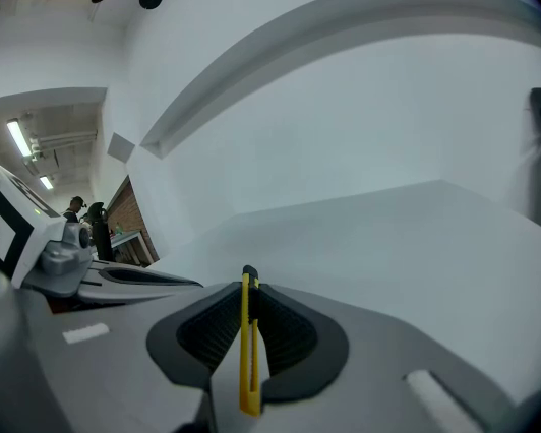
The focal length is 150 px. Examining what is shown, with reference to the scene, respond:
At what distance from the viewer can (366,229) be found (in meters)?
0.329

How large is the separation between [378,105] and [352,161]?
23.2cm

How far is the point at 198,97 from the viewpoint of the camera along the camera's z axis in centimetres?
65.3

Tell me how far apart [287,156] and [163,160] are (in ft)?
3.327

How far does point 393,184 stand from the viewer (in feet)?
1.641

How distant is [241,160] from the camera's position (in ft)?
2.383

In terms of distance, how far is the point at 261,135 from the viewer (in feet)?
2.097

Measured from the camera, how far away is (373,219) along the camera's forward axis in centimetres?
35.8

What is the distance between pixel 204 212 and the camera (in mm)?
988

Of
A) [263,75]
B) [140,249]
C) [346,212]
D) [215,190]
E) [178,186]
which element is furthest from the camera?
[140,249]

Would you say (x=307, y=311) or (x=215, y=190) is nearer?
(x=307, y=311)

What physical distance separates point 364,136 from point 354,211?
0.972ft

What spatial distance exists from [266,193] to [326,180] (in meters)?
0.285

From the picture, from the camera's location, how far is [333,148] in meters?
0.547

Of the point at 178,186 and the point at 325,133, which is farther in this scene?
the point at 178,186

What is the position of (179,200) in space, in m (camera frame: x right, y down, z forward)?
(-0.713, -0.120, 1.079)

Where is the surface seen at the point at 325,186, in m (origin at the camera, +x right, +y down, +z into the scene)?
(0.230, -0.122, 0.613)
